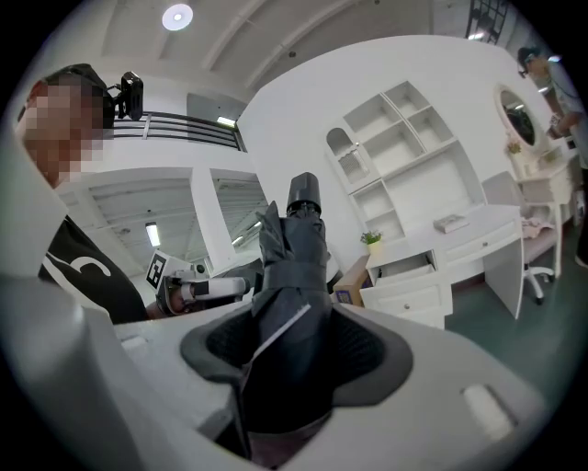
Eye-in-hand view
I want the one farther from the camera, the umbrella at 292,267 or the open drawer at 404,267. open drawer
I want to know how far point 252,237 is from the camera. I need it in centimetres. 559.8
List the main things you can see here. A folded umbrella, gripper fingers, a white desk with drawers, wall shelves, a potted plant, a mirror, a chair and people.
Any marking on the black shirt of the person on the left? Yes, there's a white curved marking on it.
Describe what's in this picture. A gripper camera's fisheye view shows a folded black umbrella held upright between dark gripper fingers, with white furniture and a person in a large white room behind it.
